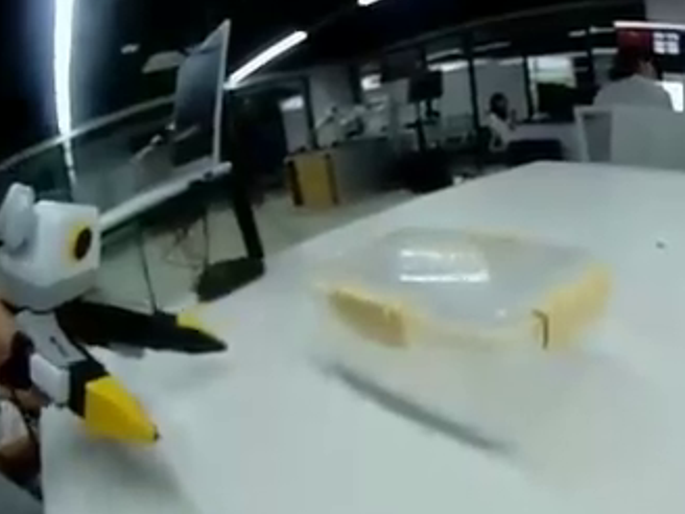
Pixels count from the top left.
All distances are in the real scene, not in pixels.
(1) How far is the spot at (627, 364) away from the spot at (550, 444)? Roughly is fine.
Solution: about 3 inches
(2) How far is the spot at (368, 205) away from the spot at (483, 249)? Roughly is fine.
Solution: about 177 inches
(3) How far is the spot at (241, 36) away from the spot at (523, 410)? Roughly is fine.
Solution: about 234 inches
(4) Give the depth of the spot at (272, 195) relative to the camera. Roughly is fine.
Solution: about 222 inches
